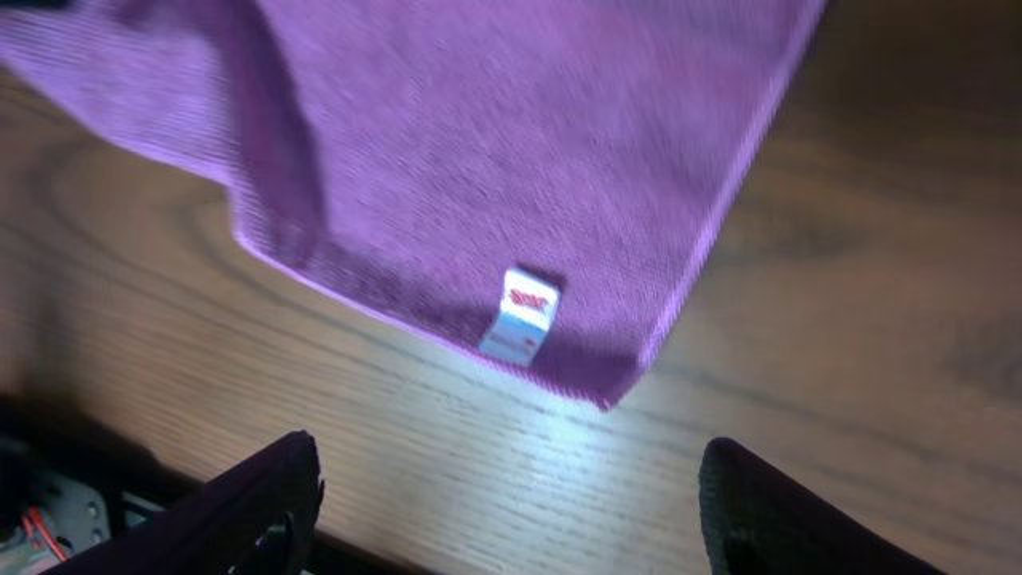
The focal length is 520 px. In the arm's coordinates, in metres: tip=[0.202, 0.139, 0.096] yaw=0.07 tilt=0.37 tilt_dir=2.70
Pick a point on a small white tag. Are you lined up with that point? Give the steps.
Small white tag: pixel (513, 341)
Where the gripper would land: (601, 310)
Error right in the image: about -0.034 m
Error up in the image: about -0.016 m
Image right, in the arm's axes = (cos(yaw), sin(yaw)) = (cos(0.07), sin(0.07)) = (0.998, 0.070)
Image up, in the arm's axes = (-sin(yaw), cos(yaw)) = (-0.070, 0.998)
Move = error right * image right + error up * image up = -0.034 * (0.998, 0.070) + (-0.016) * (-0.070, 0.998) = (-0.033, -0.018) m
Target = tip + move = (0.202, 0.139) + (-0.033, -0.018) = (0.169, 0.121) m
Length of the move = sqrt((-0.033)^2 + (-0.018)^2) = 0.038 m
Lined up (within 0.02 m)? 0.038 >= 0.02, so no
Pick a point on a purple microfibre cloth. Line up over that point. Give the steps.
Purple microfibre cloth: pixel (444, 141)
Where the gripper would land: (601, 310)
Error right in the image: about -0.063 m
Error up in the image: about 0.062 m
Image right, in the arm's axes = (cos(yaw), sin(yaw)) = (cos(0.07), sin(0.07)) = (0.998, 0.070)
Image up, in the arm's axes = (-sin(yaw), cos(yaw)) = (-0.070, 0.998)
Move = error right * image right + error up * image up = -0.063 * (0.998, 0.070) + 0.062 * (-0.070, 0.998) = (-0.067, 0.057) m
Target = tip + move = (0.202, 0.139) + (-0.067, 0.057) = (0.135, 0.196) m
Length of the move = sqrt((-0.067)^2 + 0.057^2) = 0.088 m
Lined up already (within 0.02 m)? 0.088 >= 0.02, so no
